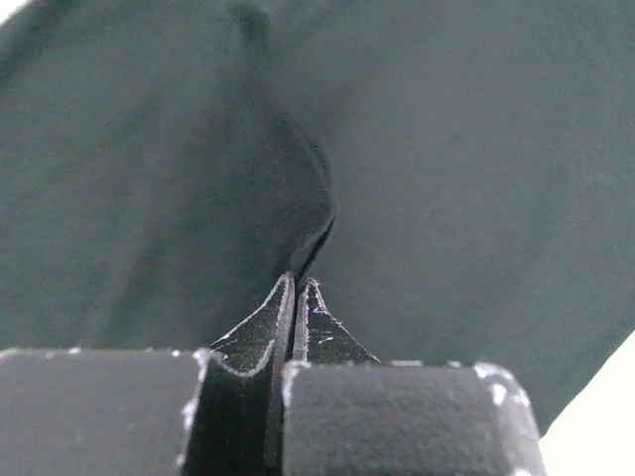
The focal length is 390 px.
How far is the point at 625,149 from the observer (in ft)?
0.973

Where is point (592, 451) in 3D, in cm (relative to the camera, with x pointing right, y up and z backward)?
(22.6, -17.2, -31.4)

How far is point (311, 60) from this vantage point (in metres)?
0.216

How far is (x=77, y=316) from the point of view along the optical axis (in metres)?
0.187

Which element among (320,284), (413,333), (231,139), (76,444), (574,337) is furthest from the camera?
(574,337)

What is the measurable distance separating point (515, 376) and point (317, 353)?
0.260 metres

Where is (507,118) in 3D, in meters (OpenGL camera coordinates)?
(0.129, 0.082, -0.260)

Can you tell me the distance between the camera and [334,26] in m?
0.219

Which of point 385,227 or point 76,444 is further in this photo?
point 385,227

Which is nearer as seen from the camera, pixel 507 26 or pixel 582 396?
pixel 507 26

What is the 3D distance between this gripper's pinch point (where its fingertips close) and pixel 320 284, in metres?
0.080

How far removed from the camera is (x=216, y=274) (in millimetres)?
207

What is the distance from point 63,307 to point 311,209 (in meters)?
0.133

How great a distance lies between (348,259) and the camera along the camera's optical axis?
0.232 metres

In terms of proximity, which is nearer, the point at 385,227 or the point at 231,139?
the point at 231,139

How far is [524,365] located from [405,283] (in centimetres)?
12.1

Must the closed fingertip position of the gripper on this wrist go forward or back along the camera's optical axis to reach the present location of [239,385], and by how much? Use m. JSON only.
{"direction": "back", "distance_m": 0.107}

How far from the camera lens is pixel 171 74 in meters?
0.193

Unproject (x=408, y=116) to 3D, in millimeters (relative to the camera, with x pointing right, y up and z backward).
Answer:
(56, 76, -237)

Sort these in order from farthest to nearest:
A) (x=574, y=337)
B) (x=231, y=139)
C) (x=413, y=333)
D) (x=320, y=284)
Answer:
1. (x=574, y=337)
2. (x=413, y=333)
3. (x=320, y=284)
4. (x=231, y=139)

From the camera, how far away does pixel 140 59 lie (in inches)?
7.46

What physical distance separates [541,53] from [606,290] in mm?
188

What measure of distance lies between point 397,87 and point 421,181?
59 mm

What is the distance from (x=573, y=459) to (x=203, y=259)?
33.0 cm

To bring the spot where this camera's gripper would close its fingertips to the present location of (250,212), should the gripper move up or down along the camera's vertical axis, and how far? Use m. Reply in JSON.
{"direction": "up", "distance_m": 0.033}

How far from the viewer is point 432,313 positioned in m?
0.253

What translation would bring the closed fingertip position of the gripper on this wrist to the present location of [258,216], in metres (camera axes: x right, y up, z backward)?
(-0.025, 0.031, -0.060)
